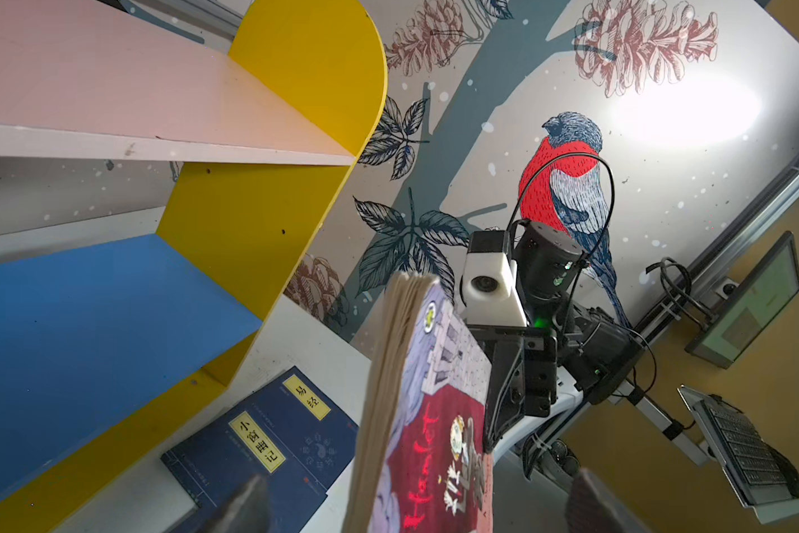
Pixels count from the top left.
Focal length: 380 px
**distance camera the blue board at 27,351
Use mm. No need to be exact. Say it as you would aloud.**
Three hundred thirty-four millimetres

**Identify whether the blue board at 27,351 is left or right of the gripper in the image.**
Left

